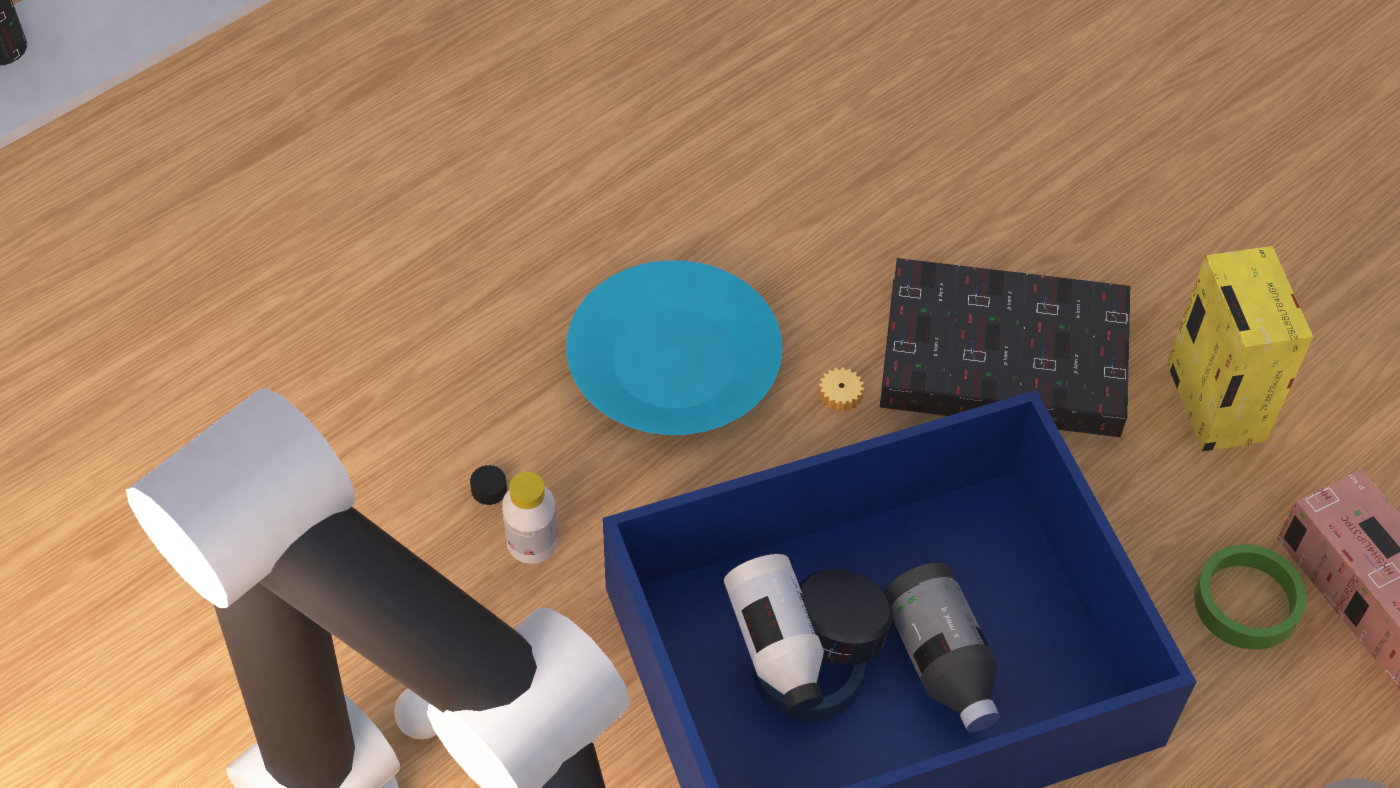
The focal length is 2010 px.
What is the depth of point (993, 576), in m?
1.787
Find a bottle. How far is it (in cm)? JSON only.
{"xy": [945, 642], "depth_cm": 167.8}
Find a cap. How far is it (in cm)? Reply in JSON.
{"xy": [488, 485], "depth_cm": 181.6}
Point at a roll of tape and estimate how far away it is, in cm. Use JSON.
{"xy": [1266, 565], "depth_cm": 178.9}
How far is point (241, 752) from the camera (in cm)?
168.2
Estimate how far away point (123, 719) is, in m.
1.697
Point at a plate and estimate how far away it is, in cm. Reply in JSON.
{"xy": [674, 347], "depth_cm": 192.4}
